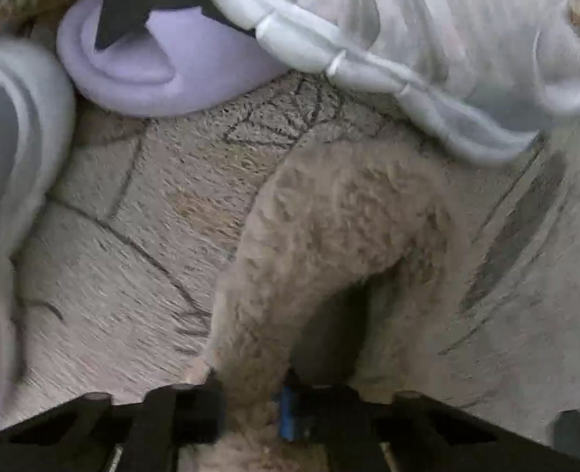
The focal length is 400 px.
How much farther off is pixel x=185, y=336 than pixel x=68, y=456? Measure in centimetres. Number only.
14.6
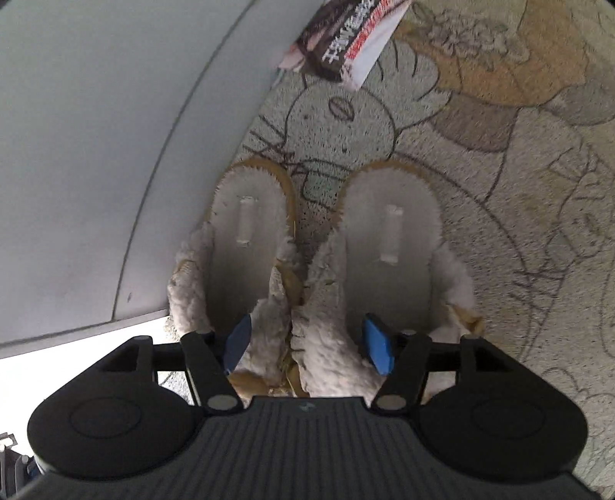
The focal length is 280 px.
How much farther off is pixel x=359, y=142 than pixel x=127, y=431? Measure in centimetres. Number only.
16.7
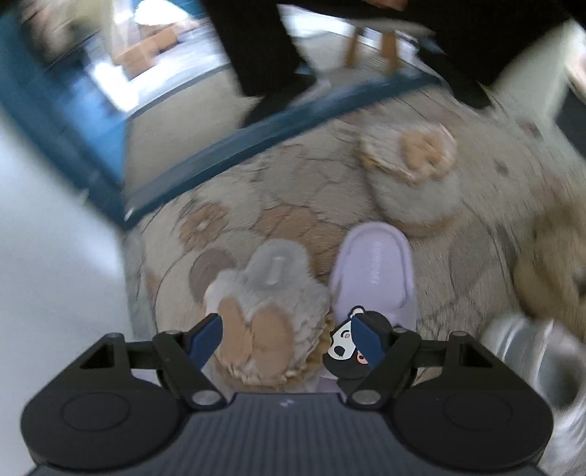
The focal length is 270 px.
How much farther off is pixel x=457, y=288 than pixel x=345, y=379? Measure in centimetres. Number only.
6.0
